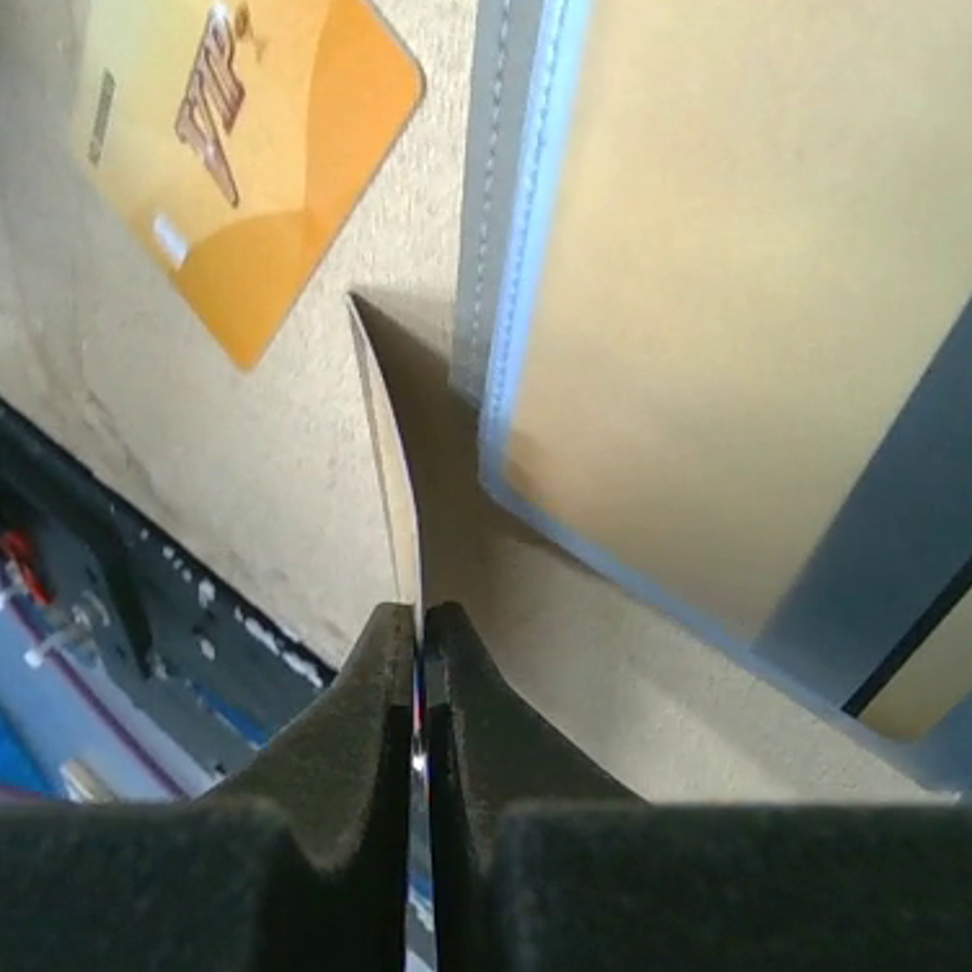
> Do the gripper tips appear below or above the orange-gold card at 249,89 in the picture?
Below.
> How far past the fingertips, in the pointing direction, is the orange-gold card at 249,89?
53 millimetres.
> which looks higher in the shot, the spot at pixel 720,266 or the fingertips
The spot at pixel 720,266.
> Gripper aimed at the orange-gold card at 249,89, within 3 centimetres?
Nope.
